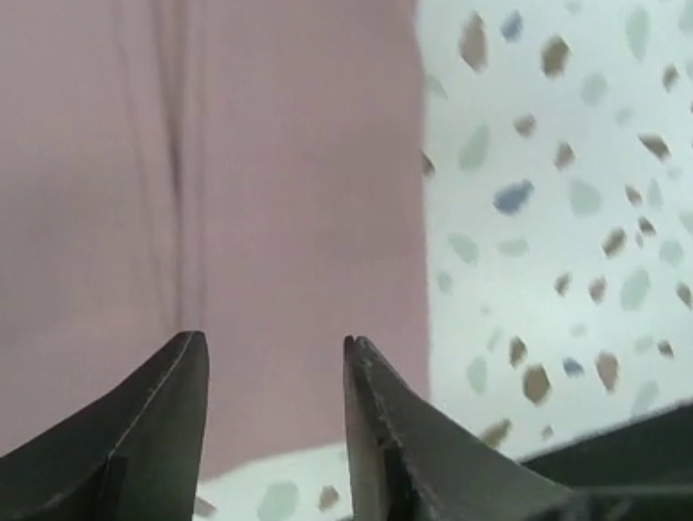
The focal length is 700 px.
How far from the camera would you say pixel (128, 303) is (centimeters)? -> Pixel (128, 303) is at a depth of 24.5 centimeters.
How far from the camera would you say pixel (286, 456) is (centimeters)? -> Pixel (286, 456) is at a depth of 28.3 centimeters.
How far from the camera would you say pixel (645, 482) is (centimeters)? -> Pixel (645, 482) is at a depth of 35.9 centimeters.
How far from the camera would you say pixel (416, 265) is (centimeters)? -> Pixel (416, 265) is at a depth of 28.6 centimeters.
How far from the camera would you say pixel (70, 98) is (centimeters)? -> Pixel (70, 98) is at a depth of 22.3 centimeters.
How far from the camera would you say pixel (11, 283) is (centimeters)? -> Pixel (11, 283) is at a depth of 22.9 centimeters.
